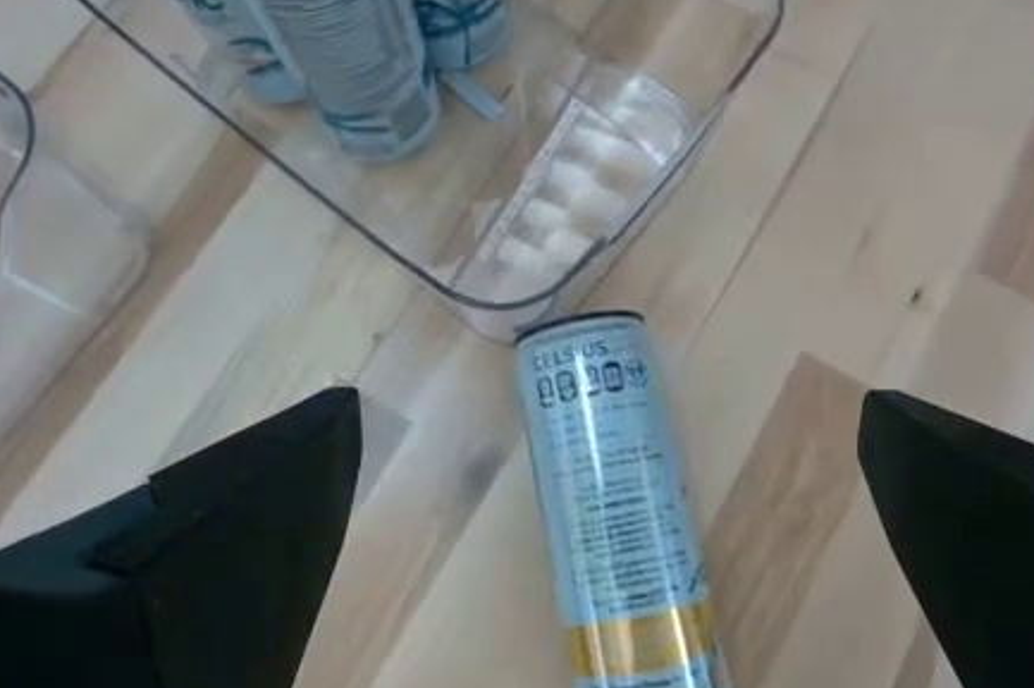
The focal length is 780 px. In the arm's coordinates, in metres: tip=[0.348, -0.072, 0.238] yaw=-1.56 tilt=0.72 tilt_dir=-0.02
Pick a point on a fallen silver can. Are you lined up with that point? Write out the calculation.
Fallen silver can: pixel (610, 500)
Where the gripper would land if lowered straight down: (558, 530)
Gap right in the image: about 0.018 m
Gap up in the image: about 0.010 m
Image right, in the arm's axes = (cos(yaw), sin(yaw)) = (cos(-1.56), sin(-1.56)) = (0.011, -1.000)
Image up, in the arm's axes = (-sin(yaw), cos(yaw)) = (1.000, 0.011)
Move = gap right * image right + gap up * image up = 0.018 * (0.011, -1.000) + 0.010 * (1.000, 0.011) = (0.010, -0.018) m
Goal = tip + move = (0.348, -0.072) + (0.010, -0.018) = (0.358, -0.090) m
Length of the move = sqrt(0.010^2 + (-0.018)^2) = 0.021 m
Lined up (within 0.02 m)? 0.021 >= 0.02, so no
